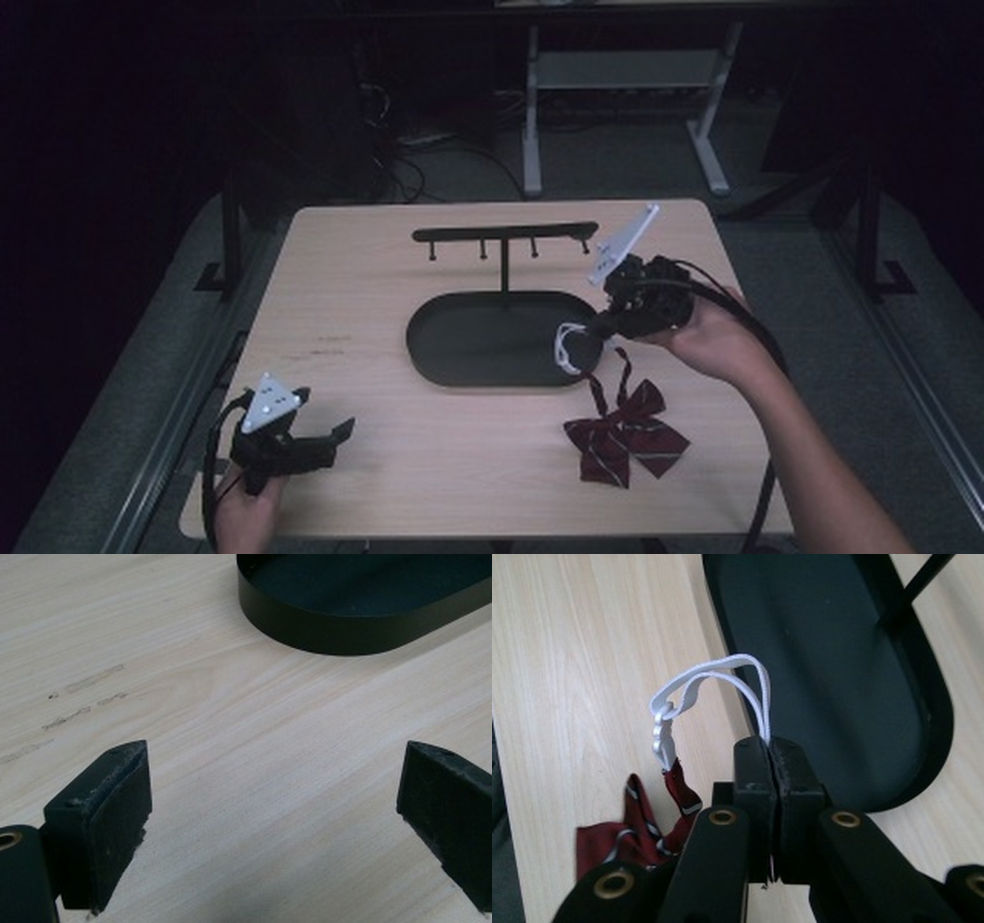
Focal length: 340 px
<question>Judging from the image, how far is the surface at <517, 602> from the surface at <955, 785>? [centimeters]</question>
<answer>About 41.0cm</answer>
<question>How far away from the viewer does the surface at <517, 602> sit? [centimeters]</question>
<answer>About 29.4cm</answer>
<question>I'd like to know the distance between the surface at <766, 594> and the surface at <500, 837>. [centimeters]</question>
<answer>About 35.6cm</answer>
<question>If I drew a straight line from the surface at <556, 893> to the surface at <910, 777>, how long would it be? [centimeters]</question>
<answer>About 29.0cm</answer>
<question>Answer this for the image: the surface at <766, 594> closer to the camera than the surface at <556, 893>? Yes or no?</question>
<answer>No</answer>
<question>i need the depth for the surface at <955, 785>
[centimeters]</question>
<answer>About 27.7cm</answer>
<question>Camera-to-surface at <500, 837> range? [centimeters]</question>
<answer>About 33.4cm</answer>
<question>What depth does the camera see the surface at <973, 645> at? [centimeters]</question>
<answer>About 30.4cm</answer>
